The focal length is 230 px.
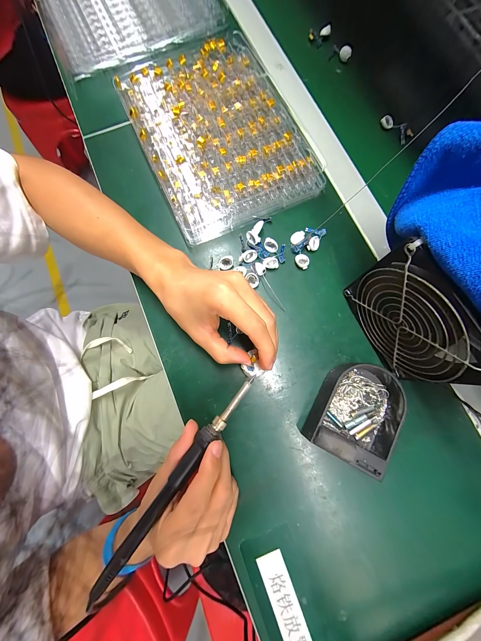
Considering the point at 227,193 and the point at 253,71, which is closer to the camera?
the point at 227,193

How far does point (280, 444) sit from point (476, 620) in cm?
21.3

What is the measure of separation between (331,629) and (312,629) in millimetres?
18

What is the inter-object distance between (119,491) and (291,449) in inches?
13.92

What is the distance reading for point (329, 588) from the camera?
22.4 cm

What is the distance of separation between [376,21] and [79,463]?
100.6 cm

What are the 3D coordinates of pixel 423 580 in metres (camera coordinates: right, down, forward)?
(0.181, 0.257, 0.223)

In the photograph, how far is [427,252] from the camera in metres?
0.164

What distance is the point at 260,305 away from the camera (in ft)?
0.663

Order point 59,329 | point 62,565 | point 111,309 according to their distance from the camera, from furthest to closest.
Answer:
point 111,309 → point 59,329 → point 62,565

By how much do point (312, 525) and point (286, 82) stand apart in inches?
24.03

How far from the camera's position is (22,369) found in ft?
0.948

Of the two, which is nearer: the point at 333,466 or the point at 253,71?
the point at 333,466

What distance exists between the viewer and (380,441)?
0.794 feet

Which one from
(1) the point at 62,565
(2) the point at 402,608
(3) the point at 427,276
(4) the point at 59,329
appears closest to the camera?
(3) the point at 427,276

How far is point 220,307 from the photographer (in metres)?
0.186

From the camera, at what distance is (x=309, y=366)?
26.5cm

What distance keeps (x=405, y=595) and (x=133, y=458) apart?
385 mm

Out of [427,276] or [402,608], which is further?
[402,608]

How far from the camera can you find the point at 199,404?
25.7 cm

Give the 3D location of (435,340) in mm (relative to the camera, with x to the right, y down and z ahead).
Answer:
(158, 16, 183)

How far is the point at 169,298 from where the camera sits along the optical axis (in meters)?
0.223

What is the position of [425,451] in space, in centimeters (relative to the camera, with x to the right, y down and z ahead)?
(20.2, 14.2, 24.7)
